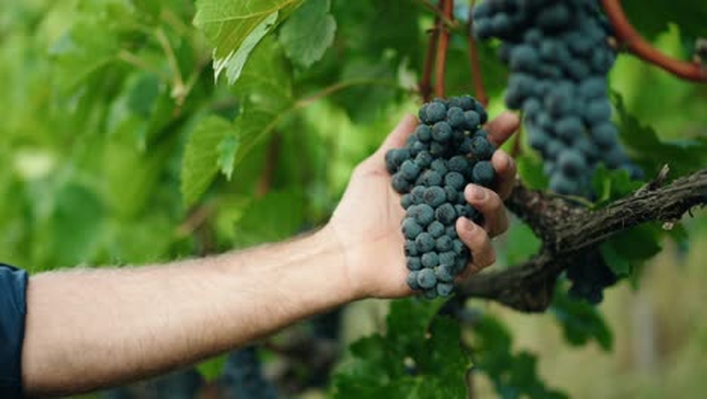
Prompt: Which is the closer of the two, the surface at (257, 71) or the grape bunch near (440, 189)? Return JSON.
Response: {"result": "grape bunch near (440, 189)"}

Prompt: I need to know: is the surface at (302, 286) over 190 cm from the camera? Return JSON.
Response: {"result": false}

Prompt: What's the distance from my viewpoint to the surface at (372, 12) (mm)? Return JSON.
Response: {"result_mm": 1317}

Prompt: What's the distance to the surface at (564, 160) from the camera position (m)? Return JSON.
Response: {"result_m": 1.157}

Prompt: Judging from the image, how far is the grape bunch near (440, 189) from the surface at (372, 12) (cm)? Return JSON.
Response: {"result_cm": 36.5}

